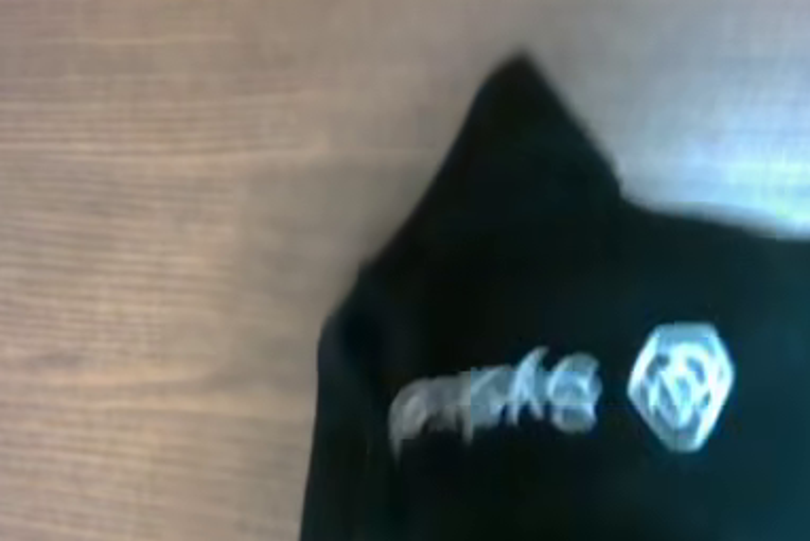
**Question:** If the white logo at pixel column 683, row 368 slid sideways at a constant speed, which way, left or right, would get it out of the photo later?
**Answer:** Left.

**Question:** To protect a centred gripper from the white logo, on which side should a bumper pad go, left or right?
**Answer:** Right.

